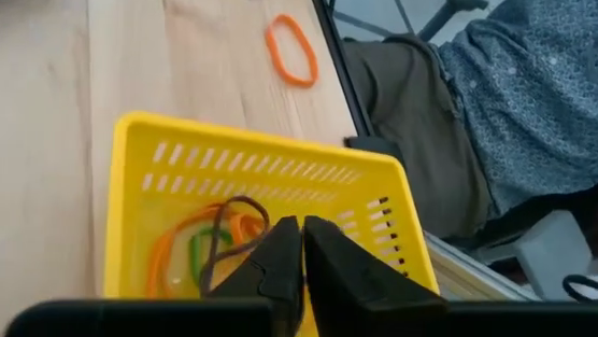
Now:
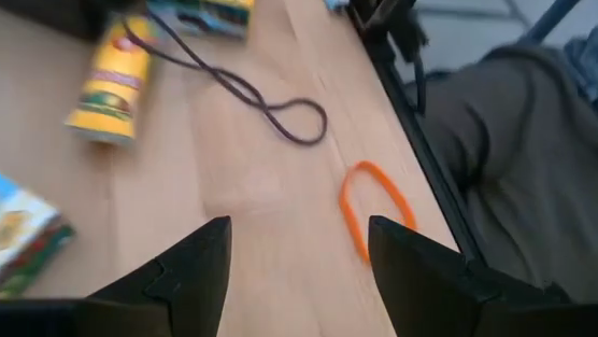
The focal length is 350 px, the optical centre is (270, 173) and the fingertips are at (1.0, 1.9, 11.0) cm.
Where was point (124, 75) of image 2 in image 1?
out of view
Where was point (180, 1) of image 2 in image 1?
out of view
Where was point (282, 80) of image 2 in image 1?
out of view
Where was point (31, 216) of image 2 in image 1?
out of view
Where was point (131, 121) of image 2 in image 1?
out of view
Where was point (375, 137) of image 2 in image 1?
[296, 8]
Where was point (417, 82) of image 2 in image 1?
out of view
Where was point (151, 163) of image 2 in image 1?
out of view
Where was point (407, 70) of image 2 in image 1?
out of view
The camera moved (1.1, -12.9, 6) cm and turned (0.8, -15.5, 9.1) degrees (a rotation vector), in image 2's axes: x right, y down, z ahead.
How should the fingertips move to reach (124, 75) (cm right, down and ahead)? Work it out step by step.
Same point in image 1: out of view, so can't triangulate
Depth by eye ~ 19.1 cm
Right of the camera = (x - centre x) * depth / focal length = (124 - 270) * 19.1 / 350 = -8.0 cm
Down from the camera = (y - centre y) * depth / focal length = (75 - 173) * 19.1 / 350 = -5.3 cm
From the fingertips = (right, down, depth) - fingertips = (-8.0, -5.3, 19.1) - (1.0, 1.9, 11.0) = (-9.0, -7.2, 8.1) cm
Would the fingertips close on that exact spot? no
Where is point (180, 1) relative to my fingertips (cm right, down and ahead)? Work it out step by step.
Same point in image 1: out of view, so can't triangulate
Depth by eye ~ 23.9 cm
Right of the camera ~ -6.3 cm
Down from the camera ~ -11.9 cm
From the fingertips = (right, down, depth) - fingertips = (-6.3, -11.9, 23.9) - (1.0, 1.9, 11.0) = (-7.3, -13.8, 12.9) cm
Would the fingertips close on that exact spot? no
